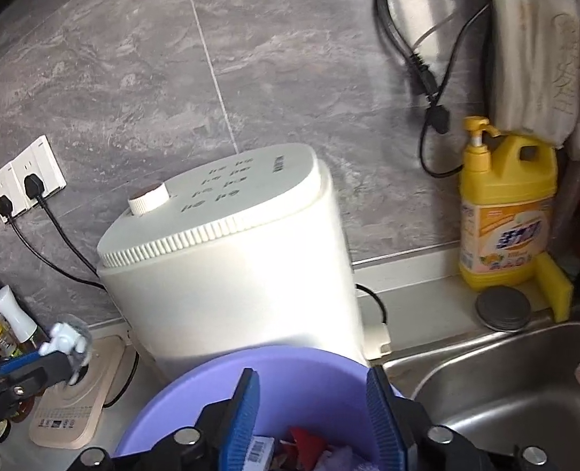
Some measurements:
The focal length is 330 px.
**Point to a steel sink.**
(551, 430)

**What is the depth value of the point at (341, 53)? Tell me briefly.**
The point at (341, 53) is at a depth of 34.2 cm.

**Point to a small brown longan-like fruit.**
I can't tell, because I don't see any small brown longan-like fruit.

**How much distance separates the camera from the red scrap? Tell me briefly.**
The distance from the camera to the red scrap is 22.2 cm.

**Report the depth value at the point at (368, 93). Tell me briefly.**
Relative to the camera, the point at (368, 93) sits at a depth of 36.3 cm.

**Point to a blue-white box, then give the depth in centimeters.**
(253, 468), 18.4 cm

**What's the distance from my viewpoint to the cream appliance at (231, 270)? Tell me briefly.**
Along the camera's viewing axis, the cream appliance at (231, 270) is 19.9 cm out.

